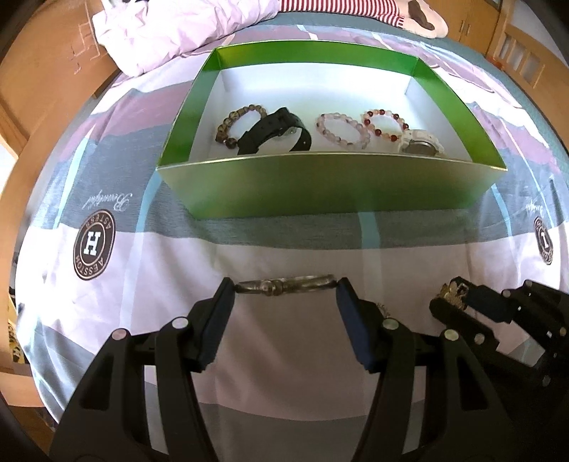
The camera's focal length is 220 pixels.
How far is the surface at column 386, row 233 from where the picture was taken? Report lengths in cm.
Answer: about 16.7 cm
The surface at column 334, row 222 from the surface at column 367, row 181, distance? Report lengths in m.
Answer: about 0.048 m
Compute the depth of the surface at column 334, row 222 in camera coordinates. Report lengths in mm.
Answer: about 173 mm
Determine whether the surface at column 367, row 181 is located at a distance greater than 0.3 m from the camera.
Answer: no
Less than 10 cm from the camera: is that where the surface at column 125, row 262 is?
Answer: no
